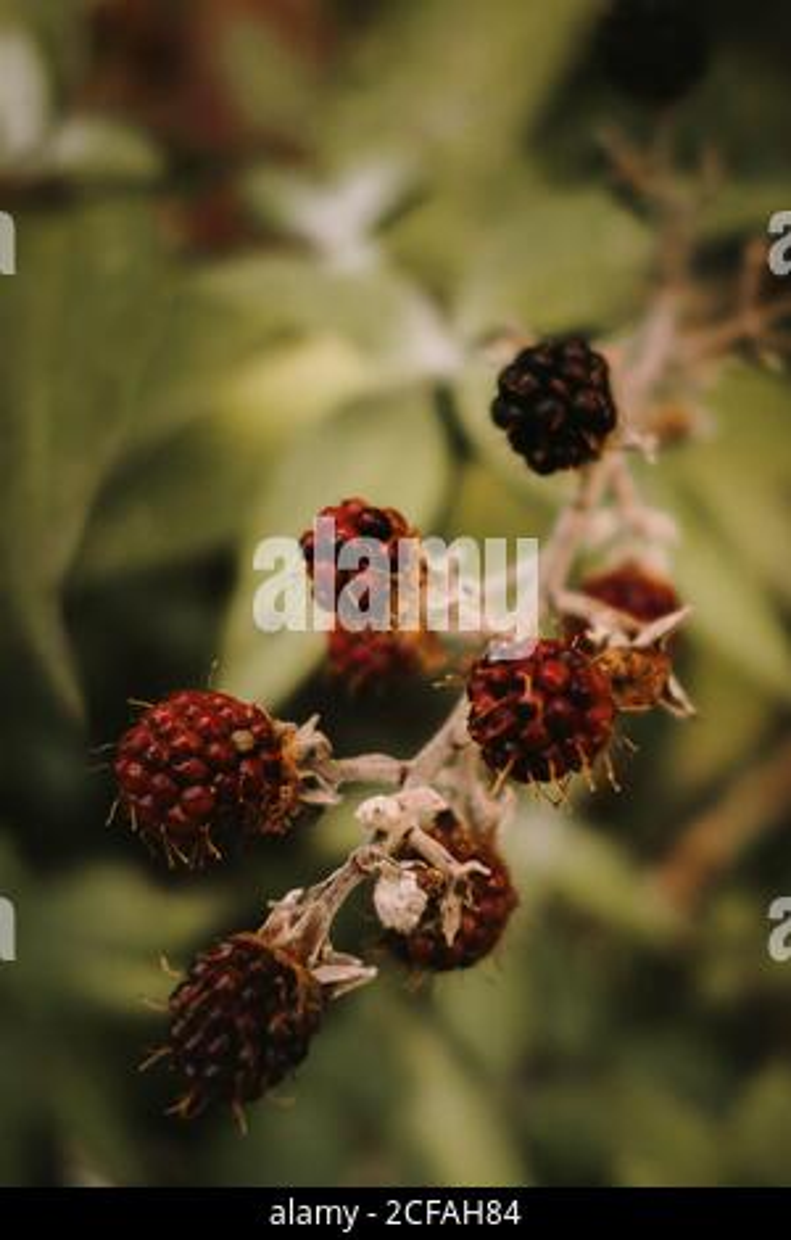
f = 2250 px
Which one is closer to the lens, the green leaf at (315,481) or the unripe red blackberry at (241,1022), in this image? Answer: The unripe red blackberry, by the look of it.
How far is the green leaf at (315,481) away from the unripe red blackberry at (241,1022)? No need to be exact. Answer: roughly 8 centimetres
